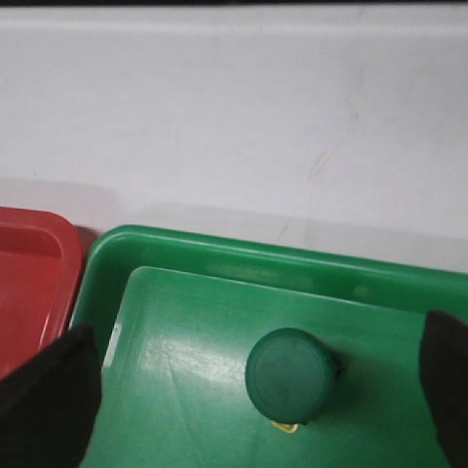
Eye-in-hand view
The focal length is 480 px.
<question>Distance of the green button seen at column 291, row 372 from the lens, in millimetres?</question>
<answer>202</answer>
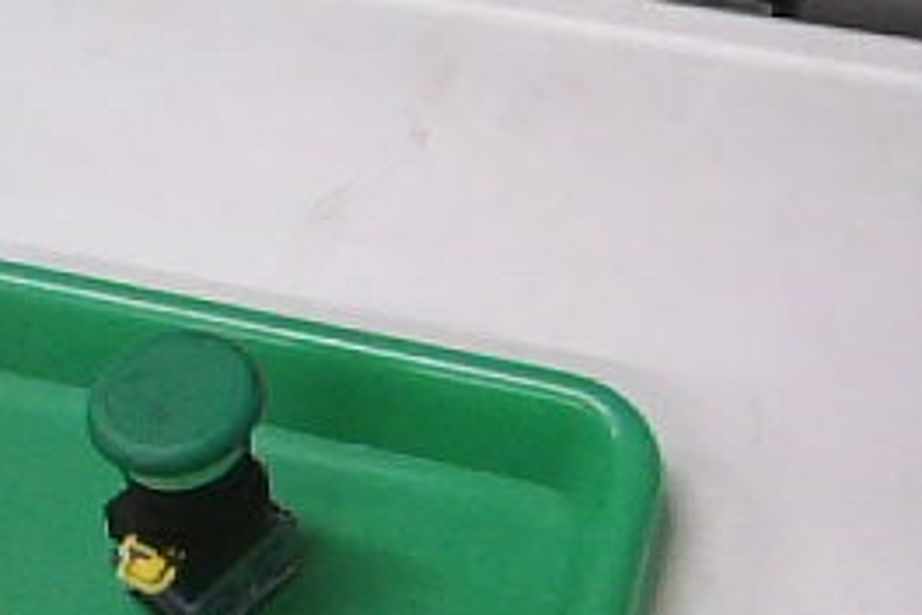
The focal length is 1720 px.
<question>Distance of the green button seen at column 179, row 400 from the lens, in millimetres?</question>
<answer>382</answer>
